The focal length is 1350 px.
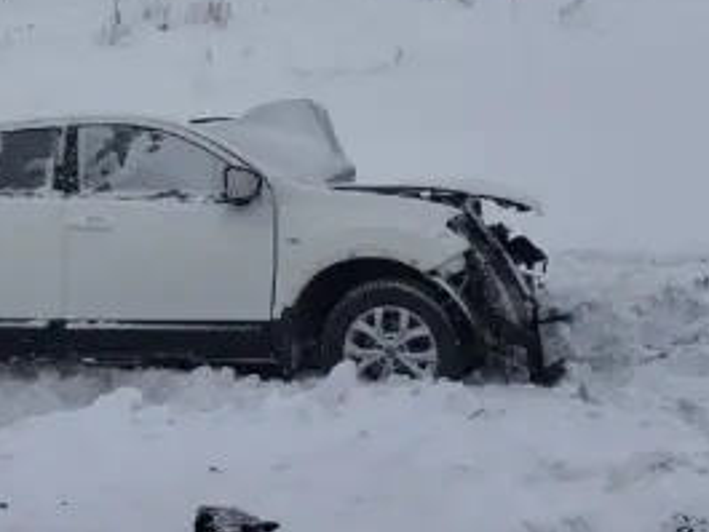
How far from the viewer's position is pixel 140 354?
23.8ft

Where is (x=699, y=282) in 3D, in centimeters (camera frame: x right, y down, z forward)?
(234, 11, 922)

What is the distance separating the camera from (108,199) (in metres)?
7.26

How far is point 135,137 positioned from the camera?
24.3 feet

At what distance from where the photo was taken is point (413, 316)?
22.8ft

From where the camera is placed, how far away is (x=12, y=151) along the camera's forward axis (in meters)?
7.46

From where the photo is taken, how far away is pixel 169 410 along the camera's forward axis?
6504 millimetres

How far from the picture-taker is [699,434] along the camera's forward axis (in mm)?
6155

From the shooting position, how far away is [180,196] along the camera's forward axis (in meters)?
7.20

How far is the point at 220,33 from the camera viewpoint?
51.1 ft
